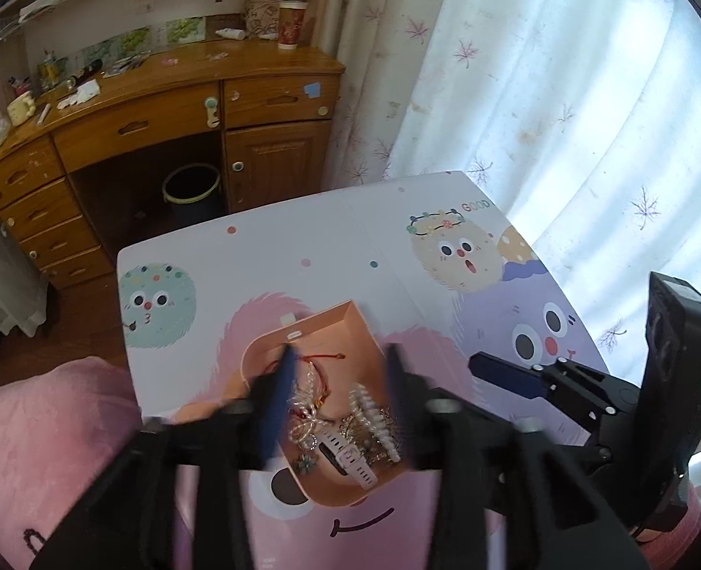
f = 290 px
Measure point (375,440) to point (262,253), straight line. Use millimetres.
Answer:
265 mm
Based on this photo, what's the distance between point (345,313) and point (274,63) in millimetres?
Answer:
727 mm
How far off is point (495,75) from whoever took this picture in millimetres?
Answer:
425 mm
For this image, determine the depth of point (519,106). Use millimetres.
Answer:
392 mm
